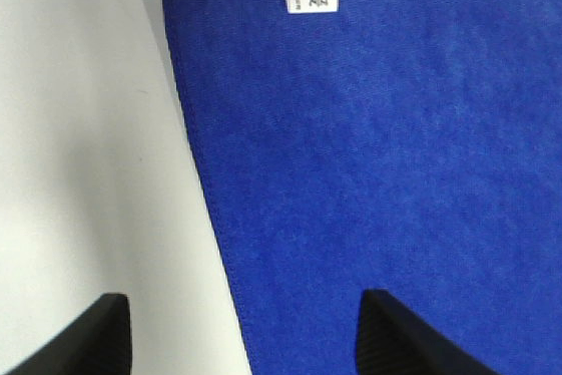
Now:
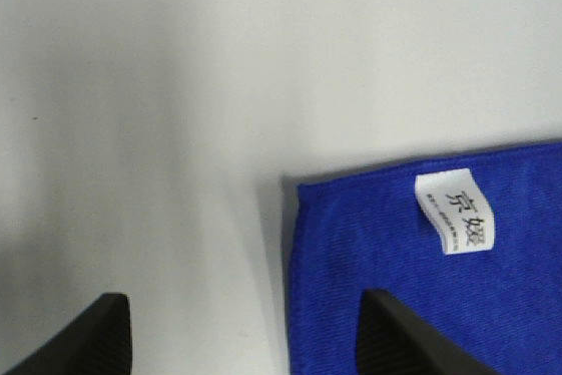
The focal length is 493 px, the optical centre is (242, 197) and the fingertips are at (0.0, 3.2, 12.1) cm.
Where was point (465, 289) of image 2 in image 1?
[329, 54]
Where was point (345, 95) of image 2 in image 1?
out of view
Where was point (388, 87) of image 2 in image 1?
out of view
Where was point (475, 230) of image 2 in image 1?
out of view
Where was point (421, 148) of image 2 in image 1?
out of view
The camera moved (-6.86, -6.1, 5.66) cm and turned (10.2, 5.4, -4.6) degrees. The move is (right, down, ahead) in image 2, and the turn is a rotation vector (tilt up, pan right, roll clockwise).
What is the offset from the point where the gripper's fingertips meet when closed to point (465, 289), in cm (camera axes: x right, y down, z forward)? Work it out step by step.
In image 1: (329, 54)
Lens distortion: small
Corrected for the turn = (329, 54) rotated by (-10.2, -5.4, 4.6) degrees = (287, 152)
Parallax in x = 287 − 465 = -178 px
Pixels from centre = 287 − 242 = 45 px
Depth = (focal length × move right − pixels from centre × move ahead) ÷ parallax = (493 × (-6.86) − 45 × 5.66) ÷ (-178) = (-3381.98 − 254.7) ÷ (-178) = -3636.68 ÷ (-178) = 20.4 cm
Right of the camera ≈ 9.1 cm
Down from the camera ≈ 3.7 cm
Offset = (right, down, depth) − fingertips = (9.1, 3.7, 20.4) − (0.0, 3.2, 12.1) = (9.1, 0.5, 8.3) cm
Would the fingertips close on that exact spot? no
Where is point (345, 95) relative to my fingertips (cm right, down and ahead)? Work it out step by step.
In image 1: out of view, so can't triangulate
Depth ≈ 18.6 cm
Right of the camera = (x − centre x) × depth ÷ focal length = (345 − 242) × 18.6 ÷ 493 = 3.9 cm
Down from the camera = (y − centre y) × depth ÷ focal length = (95 − 197) × 18.6 ÷ 493 = -3.8 cm
Offset = (right, down, depth) − fingertips = (3.9, -3.8, 18.6) − (0.0, 3.2, 12.1) = (3.9, -7.0, 6.5) cm
Would the fingertips close on that exact spot? no
